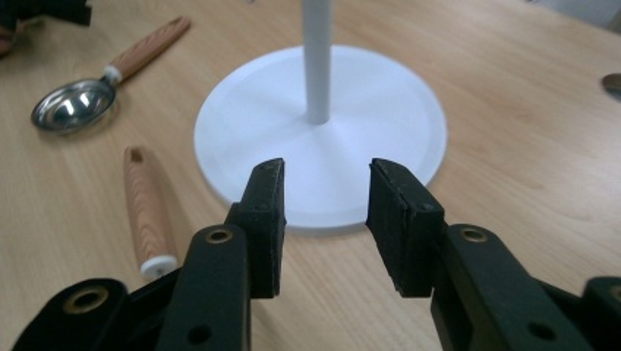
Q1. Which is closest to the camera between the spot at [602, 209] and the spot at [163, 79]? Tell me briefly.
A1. The spot at [602, 209] is the nearer one.

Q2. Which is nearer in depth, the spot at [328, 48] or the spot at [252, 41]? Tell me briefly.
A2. Looks like the spot at [328, 48].

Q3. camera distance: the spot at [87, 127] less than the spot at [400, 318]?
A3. nope

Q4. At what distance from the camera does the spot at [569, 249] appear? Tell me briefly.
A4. Somewhere near 20.5 centimeters.

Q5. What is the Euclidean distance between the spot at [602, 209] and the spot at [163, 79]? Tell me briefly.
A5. About 39.0 centimeters, straight-line.

